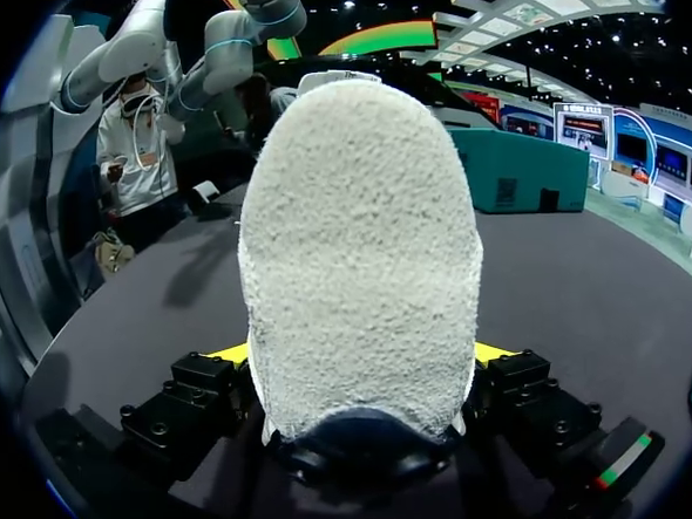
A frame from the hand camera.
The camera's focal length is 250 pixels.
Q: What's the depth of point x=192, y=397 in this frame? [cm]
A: Approximately 5.7 centimeters.
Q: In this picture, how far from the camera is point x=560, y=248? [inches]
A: Approximately 8.9 inches.
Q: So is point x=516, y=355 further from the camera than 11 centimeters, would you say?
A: Nope.
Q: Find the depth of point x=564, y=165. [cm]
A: Approximately 30.5 centimeters.
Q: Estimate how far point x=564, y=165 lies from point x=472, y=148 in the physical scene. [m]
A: Approximately 0.199 meters.
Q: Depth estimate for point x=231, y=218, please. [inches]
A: Approximately 17.8 inches.
